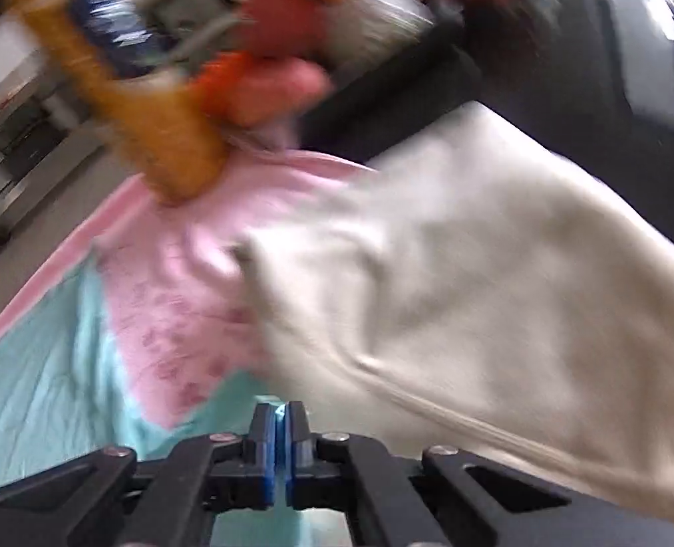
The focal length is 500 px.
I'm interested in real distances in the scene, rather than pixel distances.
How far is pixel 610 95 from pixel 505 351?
0.702ft

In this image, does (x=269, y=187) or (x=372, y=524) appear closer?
(x=372, y=524)

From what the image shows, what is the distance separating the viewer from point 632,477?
12.7 cm

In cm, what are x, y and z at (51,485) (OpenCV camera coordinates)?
(-4.7, 3.5, 6.6)

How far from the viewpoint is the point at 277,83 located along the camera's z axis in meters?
0.37

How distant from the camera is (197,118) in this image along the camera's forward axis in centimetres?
40.7

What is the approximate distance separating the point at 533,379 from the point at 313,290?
4.34 inches

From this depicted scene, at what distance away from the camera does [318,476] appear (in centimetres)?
8.8

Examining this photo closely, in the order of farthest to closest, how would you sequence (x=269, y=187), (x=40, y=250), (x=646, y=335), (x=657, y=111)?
(x=40, y=250) → (x=269, y=187) → (x=657, y=111) → (x=646, y=335)

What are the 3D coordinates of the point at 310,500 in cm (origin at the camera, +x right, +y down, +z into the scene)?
(-0.4, 4.4, 8.9)

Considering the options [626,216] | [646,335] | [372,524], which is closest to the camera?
[372,524]

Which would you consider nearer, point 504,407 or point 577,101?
point 504,407

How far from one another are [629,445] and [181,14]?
229.6 centimetres

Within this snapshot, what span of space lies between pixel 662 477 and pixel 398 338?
0.12 meters

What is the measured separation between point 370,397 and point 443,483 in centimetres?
10.6

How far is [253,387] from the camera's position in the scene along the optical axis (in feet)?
0.76

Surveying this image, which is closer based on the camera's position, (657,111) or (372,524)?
(372,524)

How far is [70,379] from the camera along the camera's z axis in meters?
0.32

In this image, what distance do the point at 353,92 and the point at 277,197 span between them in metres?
0.11

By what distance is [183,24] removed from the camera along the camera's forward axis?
1936 mm

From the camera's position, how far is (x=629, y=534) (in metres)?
0.05

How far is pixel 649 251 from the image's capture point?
159 millimetres

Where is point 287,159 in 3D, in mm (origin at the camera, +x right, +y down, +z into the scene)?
(-38, -89, 375)
